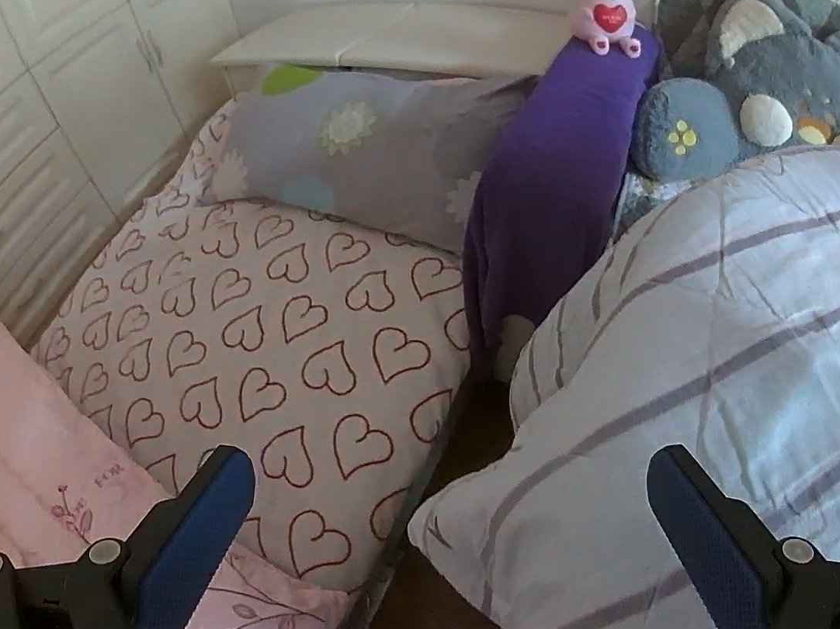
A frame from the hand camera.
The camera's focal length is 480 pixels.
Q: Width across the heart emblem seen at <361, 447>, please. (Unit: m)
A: The heart emblem seen at <361, 447> measures 0.075 m across.
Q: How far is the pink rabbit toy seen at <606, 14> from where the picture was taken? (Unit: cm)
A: Relative to the camera, the pink rabbit toy seen at <606, 14> sits at a depth of 62.0 cm.
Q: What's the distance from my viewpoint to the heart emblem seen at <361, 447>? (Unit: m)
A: The distance from the camera to the heart emblem seen at <361, 447> is 0.623 m.
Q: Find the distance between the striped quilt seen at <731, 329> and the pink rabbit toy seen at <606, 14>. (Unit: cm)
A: The distance from the striped quilt seen at <731, 329> to the pink rabbit toy seen at <606, 14> is 65.3 cm.
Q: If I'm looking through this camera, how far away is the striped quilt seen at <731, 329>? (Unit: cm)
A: The depth of the striped quilt seen at <731, 329> is 19.3 cm.
